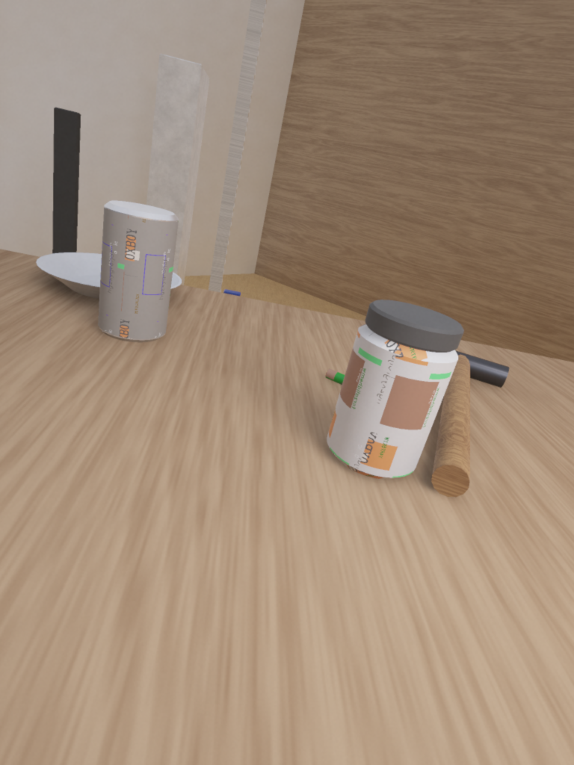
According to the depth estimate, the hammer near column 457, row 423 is thirty-eight centimetres from the camera.
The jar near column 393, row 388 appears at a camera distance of twenty-nine centimetres.
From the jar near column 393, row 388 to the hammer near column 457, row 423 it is twelve centimetres.
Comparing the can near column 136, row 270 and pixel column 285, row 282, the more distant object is pixel column 285, row 282.
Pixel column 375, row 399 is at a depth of thirty centimetres.
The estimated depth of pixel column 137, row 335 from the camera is forty-five centimetres.
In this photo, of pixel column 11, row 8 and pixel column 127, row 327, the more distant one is pixel column 11, row 8.
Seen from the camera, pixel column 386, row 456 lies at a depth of thirty-one centimetres.
